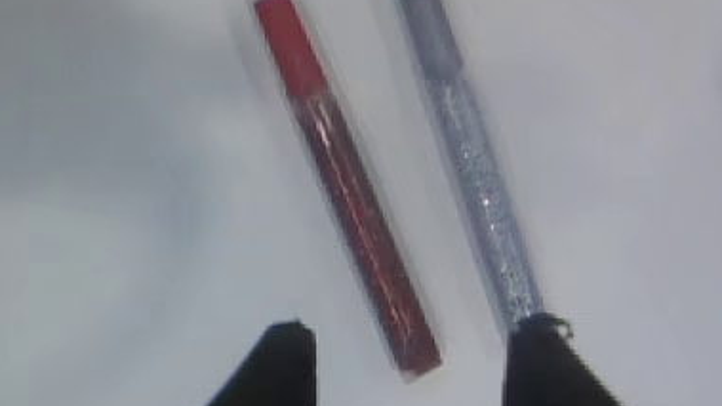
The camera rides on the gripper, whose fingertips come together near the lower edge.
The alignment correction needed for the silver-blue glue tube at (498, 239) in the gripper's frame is 30 mm to the right and 68 mm down.
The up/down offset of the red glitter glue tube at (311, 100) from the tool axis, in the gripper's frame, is 21 mm down.
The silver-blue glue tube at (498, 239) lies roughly 190 mm from the fingertips.
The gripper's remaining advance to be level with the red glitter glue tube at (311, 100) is 179 mm.
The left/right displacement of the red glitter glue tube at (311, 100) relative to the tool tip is 30 mm to the left.
